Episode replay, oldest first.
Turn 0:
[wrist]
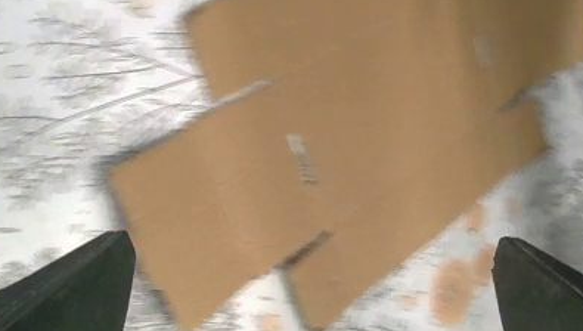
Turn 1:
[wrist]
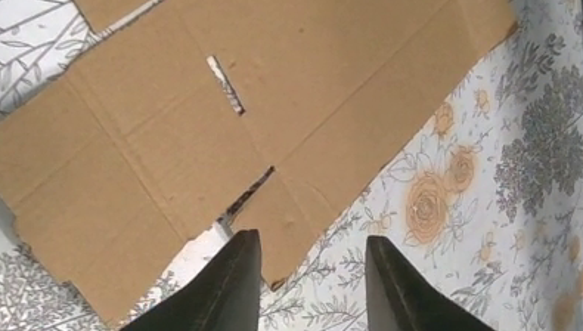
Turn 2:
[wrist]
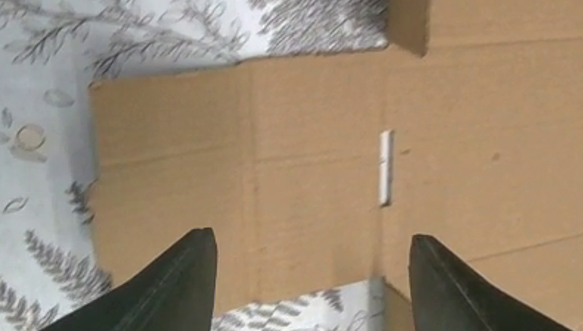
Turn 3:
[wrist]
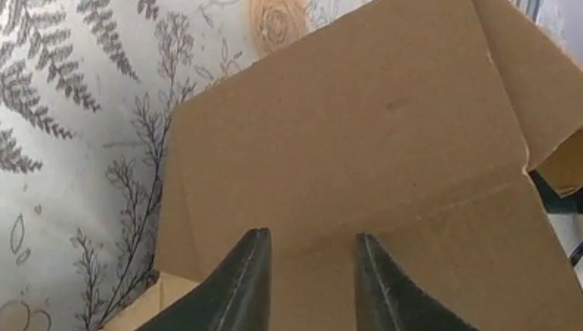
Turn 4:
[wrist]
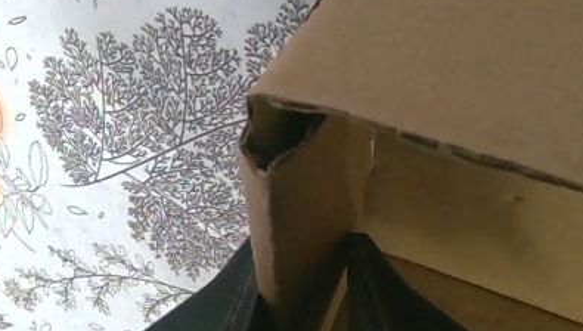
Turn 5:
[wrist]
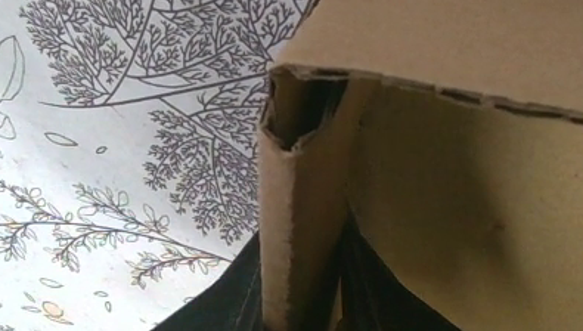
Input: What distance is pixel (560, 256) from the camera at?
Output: 13.1 cm
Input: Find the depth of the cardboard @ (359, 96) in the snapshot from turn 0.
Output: 36.9 cm
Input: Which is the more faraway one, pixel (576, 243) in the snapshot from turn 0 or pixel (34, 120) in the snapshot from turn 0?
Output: Pixel (576, 243) in the snapshot from turn 0
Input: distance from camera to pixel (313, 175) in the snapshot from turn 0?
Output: 35.2 cm
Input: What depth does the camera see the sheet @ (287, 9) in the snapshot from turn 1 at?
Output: 30.3 cm
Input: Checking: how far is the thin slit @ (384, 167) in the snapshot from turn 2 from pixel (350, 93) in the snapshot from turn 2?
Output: 3.3 cm
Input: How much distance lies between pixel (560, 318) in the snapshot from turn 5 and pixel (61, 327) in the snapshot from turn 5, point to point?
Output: 16.0 cm
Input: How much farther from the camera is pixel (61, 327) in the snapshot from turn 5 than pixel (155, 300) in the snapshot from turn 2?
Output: 11.8 cm
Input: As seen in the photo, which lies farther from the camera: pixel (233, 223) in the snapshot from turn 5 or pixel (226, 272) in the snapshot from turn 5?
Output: Pixel (233, 223) in the snapshot from turn 5
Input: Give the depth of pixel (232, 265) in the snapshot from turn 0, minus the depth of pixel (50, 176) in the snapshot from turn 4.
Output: 10.0 cm
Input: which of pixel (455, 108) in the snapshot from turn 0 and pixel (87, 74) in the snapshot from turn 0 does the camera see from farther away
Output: Pixel (455, 108) in the snapshot from turn 0
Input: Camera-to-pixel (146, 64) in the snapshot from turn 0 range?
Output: 29.2 cm
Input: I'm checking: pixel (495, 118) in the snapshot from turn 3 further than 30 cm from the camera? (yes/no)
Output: No
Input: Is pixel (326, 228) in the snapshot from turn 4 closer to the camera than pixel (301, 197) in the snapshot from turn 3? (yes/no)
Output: Yes
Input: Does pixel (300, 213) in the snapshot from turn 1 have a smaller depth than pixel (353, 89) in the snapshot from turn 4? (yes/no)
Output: No
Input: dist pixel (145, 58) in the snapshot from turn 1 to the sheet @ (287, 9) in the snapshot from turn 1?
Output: 7.9 cm
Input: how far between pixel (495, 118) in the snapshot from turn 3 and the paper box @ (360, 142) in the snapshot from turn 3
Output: 3.2 cm
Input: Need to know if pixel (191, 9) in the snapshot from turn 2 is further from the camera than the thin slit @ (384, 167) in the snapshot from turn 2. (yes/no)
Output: No
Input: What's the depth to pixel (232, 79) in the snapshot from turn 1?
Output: 28.6 cm
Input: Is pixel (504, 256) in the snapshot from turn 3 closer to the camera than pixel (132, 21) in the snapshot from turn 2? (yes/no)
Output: Yes
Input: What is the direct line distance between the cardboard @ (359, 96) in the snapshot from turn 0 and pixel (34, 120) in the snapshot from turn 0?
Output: 18.0 cm
